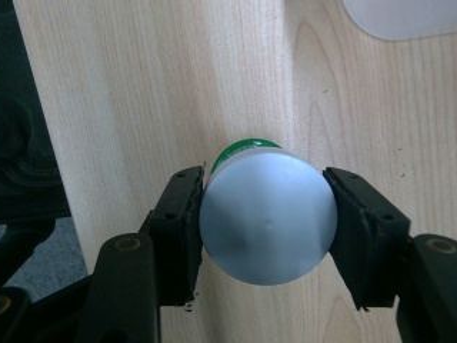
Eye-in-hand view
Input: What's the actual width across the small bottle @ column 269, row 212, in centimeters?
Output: 4.0 cm
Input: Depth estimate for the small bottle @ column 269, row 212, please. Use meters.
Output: 0.087 m
